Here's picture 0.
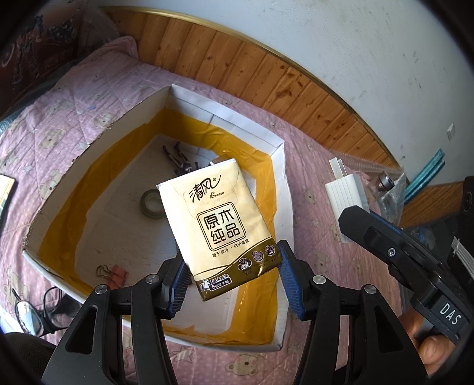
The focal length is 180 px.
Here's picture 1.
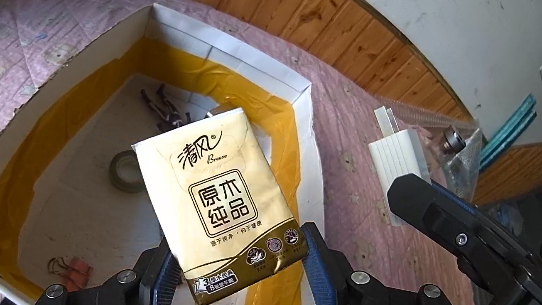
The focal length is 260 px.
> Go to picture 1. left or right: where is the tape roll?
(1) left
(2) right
(1)
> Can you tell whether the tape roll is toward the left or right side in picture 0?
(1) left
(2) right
(1)
